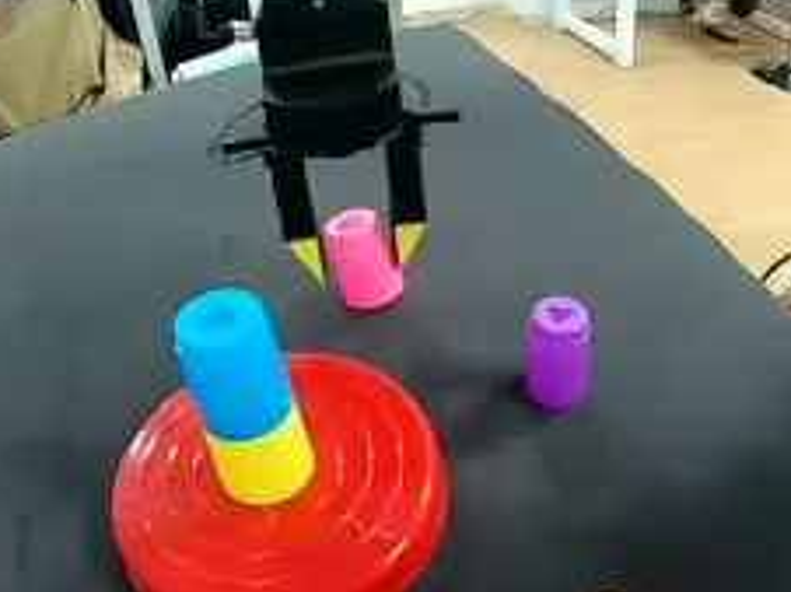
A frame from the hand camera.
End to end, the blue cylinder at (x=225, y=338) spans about 2.6 inches.
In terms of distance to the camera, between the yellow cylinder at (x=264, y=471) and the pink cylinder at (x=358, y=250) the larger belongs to the pink cylinder.
